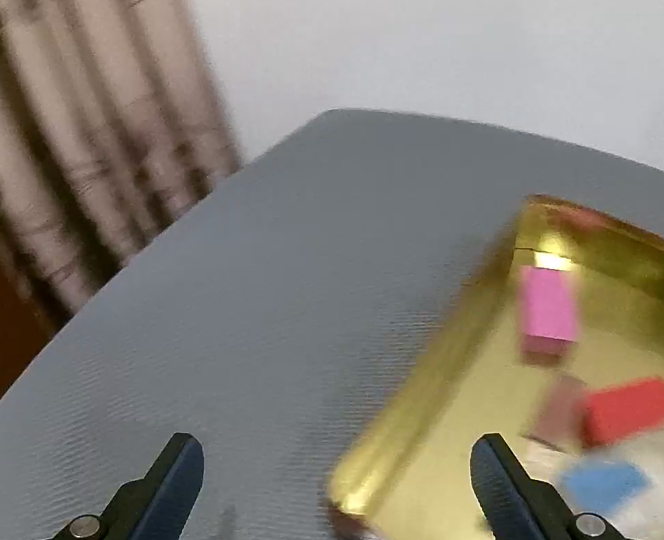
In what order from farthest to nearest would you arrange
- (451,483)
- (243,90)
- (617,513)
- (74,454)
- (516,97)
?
1. (243,90)
2. (516,97)
3. (74,454)
4. (451,483)
5. (617,513)

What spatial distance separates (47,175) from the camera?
55.2 cm

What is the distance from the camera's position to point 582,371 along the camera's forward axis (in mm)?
213

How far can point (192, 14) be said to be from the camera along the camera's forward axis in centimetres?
59.3

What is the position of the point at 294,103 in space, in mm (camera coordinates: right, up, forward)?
(-58, 256, 613)

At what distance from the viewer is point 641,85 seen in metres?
0.306

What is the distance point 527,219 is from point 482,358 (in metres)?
0.096

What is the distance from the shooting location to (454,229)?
0.330m

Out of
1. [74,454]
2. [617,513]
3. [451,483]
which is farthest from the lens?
[74,454]

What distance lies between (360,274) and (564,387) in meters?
0.164

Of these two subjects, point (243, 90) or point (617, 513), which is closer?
point (617, 513)

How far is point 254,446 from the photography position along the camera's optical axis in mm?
224

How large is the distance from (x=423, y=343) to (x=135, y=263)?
0.957ft

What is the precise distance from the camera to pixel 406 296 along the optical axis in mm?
287

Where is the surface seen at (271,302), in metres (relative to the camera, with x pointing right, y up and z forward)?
(-0.045, -0.024, 0.310)

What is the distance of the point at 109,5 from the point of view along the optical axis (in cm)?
50.0

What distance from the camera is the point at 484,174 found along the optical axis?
38.3 cm

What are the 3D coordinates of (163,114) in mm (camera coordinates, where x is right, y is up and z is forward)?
(-283, 272, 651)

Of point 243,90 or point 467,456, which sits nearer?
point 467,456

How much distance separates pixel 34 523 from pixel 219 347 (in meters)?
0.192

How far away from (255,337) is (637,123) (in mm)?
416

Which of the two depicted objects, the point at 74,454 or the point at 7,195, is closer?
the point at 74,454

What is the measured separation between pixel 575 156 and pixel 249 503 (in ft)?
1.409
